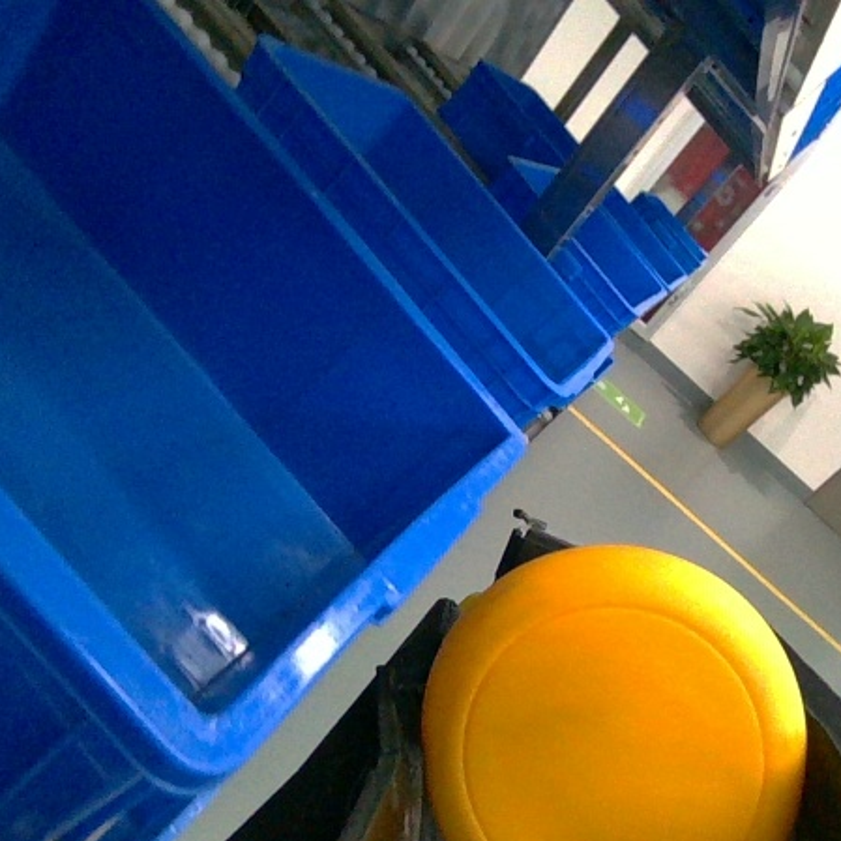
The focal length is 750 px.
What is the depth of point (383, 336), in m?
0.52
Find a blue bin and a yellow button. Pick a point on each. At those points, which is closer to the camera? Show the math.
Blue bin: at (210, 444), depth: about 53.3 cm
Yellow button: at (619, 744), depth: about 7.0 cm
Comparison: 7.0 < 53.3
Closer to the camera: yellow button
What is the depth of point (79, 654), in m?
0.20
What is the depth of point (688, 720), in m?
0.07
